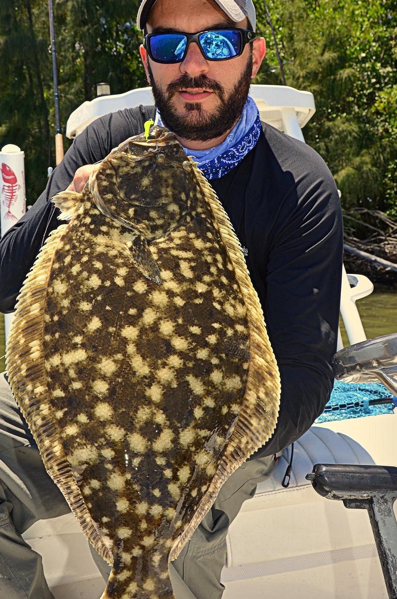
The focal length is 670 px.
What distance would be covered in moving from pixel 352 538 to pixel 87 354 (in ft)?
4.96

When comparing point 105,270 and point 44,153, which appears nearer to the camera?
point 105,270

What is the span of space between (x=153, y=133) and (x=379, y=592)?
1.92 metres

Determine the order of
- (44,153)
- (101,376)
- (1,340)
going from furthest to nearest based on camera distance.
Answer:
(44,153) > (1,340) > (101,376)

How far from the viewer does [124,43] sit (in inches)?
925

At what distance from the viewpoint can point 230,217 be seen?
7.28ft

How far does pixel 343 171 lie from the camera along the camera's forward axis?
19.6 m

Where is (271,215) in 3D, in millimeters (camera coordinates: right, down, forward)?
(239, -274, 2189)

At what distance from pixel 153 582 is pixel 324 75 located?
2162 centimetres

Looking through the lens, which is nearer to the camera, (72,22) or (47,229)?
(47,229)

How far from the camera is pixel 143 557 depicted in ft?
4.62

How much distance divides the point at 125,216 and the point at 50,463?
0.56 meters

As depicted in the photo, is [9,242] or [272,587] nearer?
[9,242]

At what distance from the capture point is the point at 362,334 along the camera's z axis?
4371mm

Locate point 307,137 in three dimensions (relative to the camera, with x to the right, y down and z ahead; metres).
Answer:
(3.45, -5.12, 21.21)

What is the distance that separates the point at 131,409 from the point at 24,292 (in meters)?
0.36

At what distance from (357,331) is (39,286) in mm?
3177

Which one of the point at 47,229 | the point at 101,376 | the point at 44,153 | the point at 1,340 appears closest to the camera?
the point at 101,376

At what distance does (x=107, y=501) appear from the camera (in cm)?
140

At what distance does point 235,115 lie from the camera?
2.25 meters

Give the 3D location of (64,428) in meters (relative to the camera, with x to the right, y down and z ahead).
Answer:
(-0.29, 0.28, 1.42)

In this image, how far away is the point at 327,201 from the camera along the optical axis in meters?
2.18

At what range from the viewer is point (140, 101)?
3.88 meters
